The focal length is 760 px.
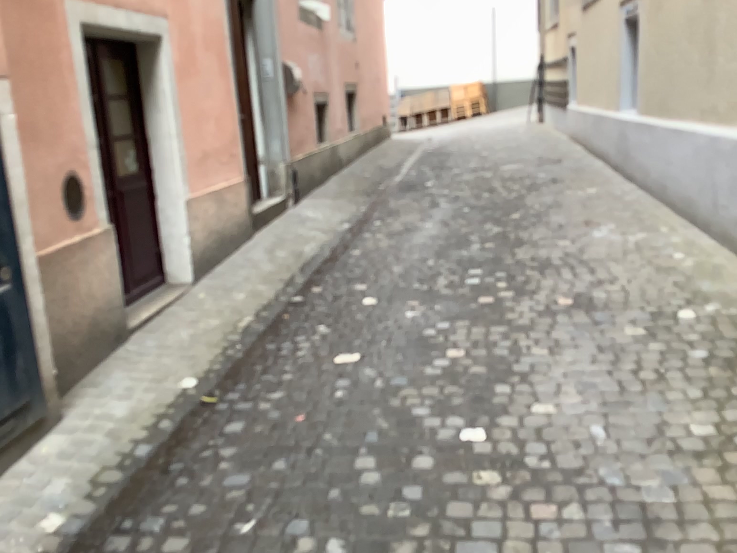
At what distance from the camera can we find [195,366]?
12.8ft

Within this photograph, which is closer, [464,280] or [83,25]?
[83,25]

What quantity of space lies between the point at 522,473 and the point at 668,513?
1.63 ft

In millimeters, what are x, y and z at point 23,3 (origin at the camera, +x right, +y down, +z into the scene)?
(-1514, -1196, 3284)

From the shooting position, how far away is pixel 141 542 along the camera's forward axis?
2.50 metres

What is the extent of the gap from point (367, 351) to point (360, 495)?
131 cm

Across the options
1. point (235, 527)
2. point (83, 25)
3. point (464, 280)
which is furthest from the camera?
point (464, 280)

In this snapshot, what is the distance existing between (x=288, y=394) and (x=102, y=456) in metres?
0.85

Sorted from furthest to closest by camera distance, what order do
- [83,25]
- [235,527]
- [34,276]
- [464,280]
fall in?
[464,280]
[83,25]
[34,276]
[235,527]

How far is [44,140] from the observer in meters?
3.41

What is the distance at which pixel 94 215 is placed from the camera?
395 cm

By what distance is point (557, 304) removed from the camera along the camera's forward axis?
14.1ft

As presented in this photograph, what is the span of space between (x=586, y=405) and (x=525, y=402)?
0.25 metres

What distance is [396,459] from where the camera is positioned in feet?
9.37

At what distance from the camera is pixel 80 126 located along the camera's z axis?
3754 mm

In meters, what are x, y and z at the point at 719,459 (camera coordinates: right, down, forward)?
(1.22, 0.64, 2.66)

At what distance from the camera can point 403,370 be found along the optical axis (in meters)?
3.64

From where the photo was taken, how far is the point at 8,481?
2.84 m

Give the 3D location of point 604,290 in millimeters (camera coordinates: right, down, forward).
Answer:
(1386, 84, 4461)

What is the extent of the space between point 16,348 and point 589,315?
2.81 metres

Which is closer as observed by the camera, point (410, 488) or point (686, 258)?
point (410, 488)

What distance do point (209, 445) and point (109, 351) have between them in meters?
1.23

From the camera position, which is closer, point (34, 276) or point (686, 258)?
point (34, 276)
